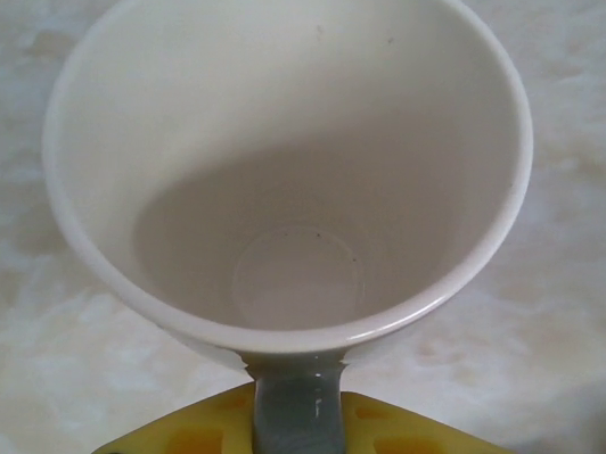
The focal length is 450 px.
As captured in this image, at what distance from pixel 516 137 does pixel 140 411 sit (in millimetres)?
239

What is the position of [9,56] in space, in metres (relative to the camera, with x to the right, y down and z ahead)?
(-0.206, -0.120, 0.316)

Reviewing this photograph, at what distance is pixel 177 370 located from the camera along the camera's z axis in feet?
0.83

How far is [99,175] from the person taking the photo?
81 millimetres

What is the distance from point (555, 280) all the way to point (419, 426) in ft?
0.99

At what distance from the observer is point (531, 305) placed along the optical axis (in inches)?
12.25

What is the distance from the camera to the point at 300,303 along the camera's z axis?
14.9 cm

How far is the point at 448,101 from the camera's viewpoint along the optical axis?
0.09 meters

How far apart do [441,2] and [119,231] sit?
0.07 m

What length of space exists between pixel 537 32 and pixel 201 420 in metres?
0.48

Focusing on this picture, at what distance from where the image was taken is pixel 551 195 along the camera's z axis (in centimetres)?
35.4

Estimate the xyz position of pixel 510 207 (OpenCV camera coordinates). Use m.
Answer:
(0.031, -0.003, 0.067)

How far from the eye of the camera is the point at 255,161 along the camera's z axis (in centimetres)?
12.9

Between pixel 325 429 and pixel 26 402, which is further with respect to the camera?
pixel 26 402

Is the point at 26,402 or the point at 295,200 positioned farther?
the point at 26,402

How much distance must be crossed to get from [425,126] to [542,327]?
26.6cm

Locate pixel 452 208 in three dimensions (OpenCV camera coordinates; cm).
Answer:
(3.1, -0.4, 9.2)

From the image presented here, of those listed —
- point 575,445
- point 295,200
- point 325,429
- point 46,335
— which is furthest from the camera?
point 575,445

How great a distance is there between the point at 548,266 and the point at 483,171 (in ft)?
0.95

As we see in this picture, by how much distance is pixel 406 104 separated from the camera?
0.328ft

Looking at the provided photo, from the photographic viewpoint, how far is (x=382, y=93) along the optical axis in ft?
0.34

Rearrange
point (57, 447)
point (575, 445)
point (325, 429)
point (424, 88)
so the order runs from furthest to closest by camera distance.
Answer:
point (575, 445), point (57, 447), point (424, 88), point (325, 429)
